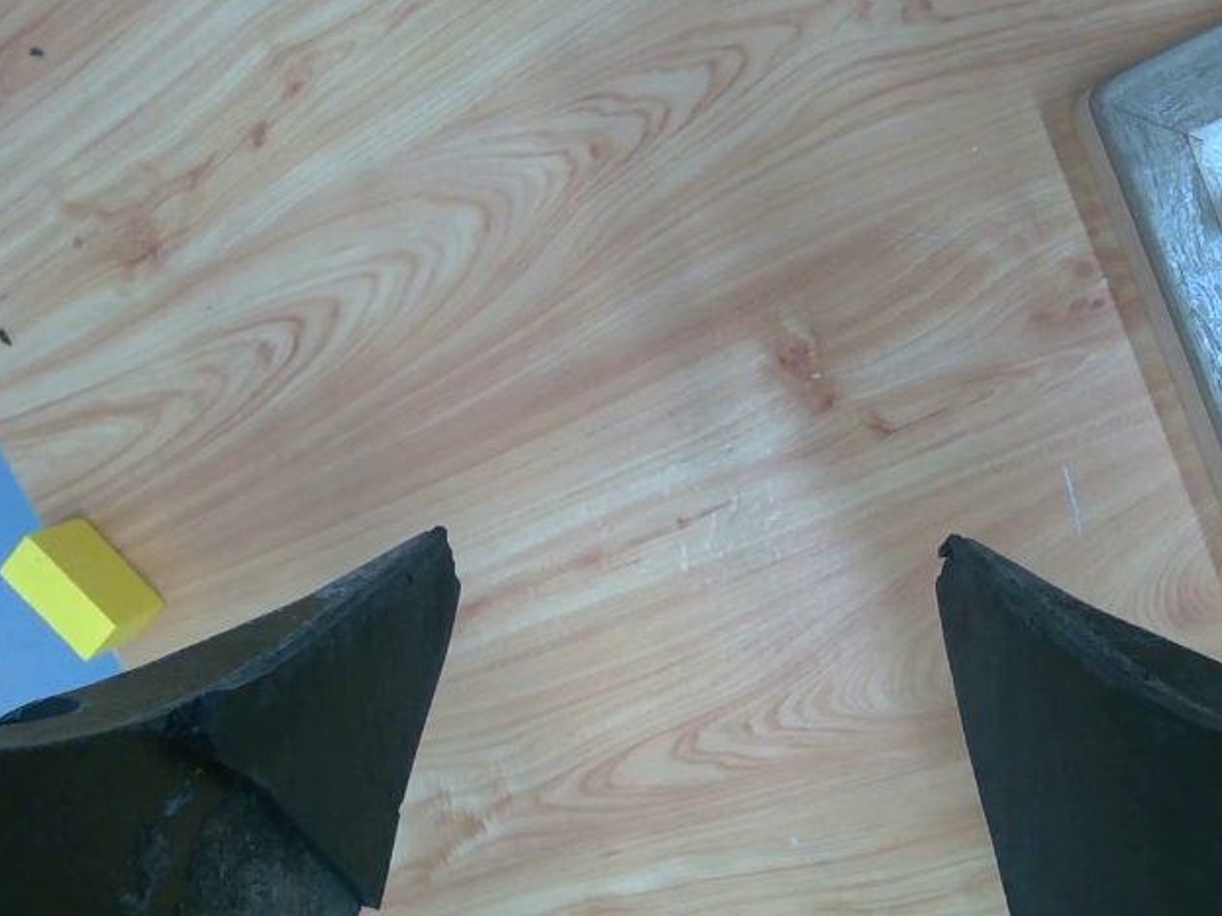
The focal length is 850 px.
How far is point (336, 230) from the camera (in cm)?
30.1
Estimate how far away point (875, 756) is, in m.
0.306
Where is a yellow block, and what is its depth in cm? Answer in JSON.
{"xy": [73, 577], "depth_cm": 32.9}
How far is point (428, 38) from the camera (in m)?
0.280
